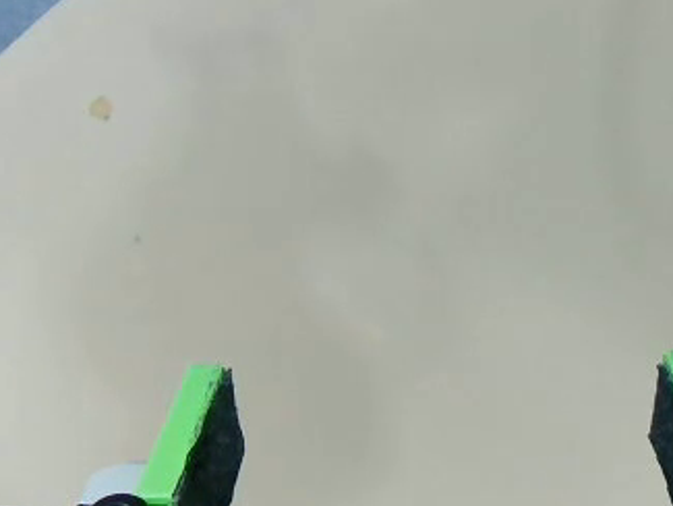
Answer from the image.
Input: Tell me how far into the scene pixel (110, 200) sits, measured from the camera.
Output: ~52.8 cm.
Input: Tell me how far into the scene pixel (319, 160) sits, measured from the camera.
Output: ~51.2 cm.
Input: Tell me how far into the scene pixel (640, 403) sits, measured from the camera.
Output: ~46.7 cm.
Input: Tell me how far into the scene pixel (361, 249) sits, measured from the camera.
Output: ~50.2 cm.
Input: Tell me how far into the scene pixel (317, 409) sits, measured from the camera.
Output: ~49.3 cm.
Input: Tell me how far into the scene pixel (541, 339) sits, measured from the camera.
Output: ~48.0 cm.
